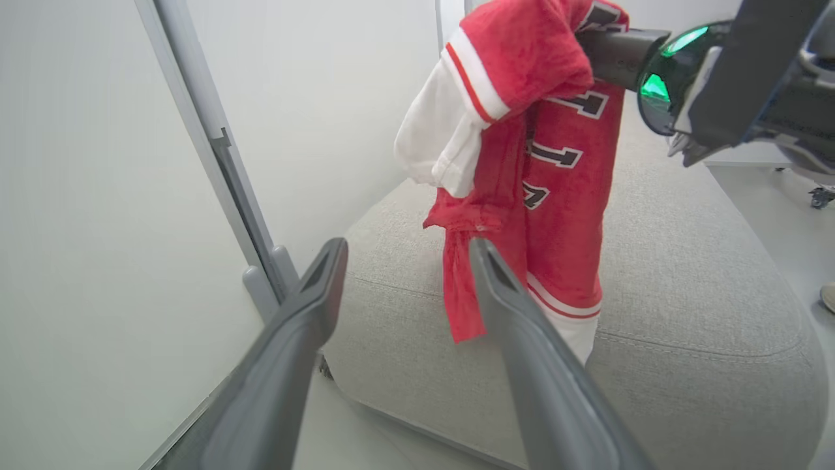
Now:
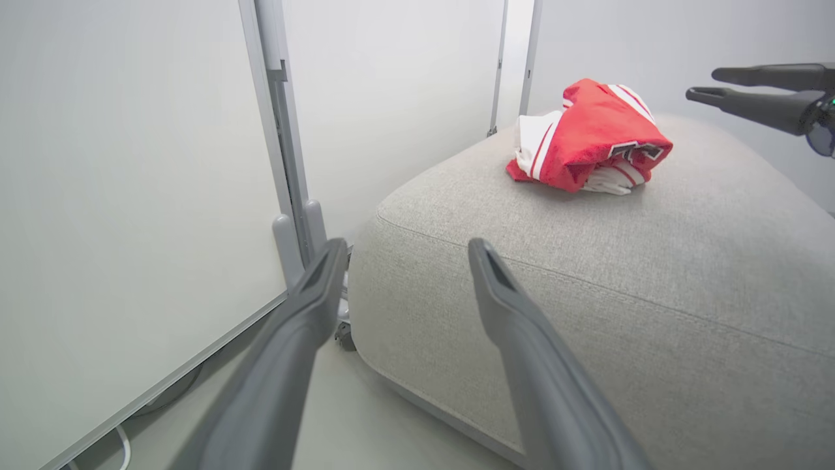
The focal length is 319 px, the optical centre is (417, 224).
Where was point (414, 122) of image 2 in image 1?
[366, 147]
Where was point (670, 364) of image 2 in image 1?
hidden
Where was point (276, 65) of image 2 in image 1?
[218, 134]
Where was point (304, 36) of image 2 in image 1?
[240, 99]
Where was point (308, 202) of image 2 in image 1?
[273, 248]
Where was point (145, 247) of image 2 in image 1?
[123, 326]
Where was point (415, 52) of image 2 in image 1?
[355, 83]
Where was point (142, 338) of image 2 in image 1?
[136, 407]
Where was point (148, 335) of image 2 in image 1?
[141, 404]
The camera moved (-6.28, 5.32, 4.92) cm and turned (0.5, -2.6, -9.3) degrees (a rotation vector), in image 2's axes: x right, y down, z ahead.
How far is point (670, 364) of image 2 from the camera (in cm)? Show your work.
Same point in image 1: hidden, so can't triangulate
Depth ≈ 23.3 cm
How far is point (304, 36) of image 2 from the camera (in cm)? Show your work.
Same point in image 1: (240, 99)
Lens distortion: small
Corrected for the turn = (240, 99) rotated by (-0.5, 2.6, 9.3) degrees = (281, 80)
Disparity in y = 80 - 36 = 44 px
Pixels from centre = 80 - 224 = -144 px
Depth = (focal length · move down - pixels from centre · move ahead) / disparity = (319 · 5.32 - (-144) · 4.92) / 44 = (1697.08 - (-708.48)) / 44 = 2405.56 / 44 = 54.7 cm
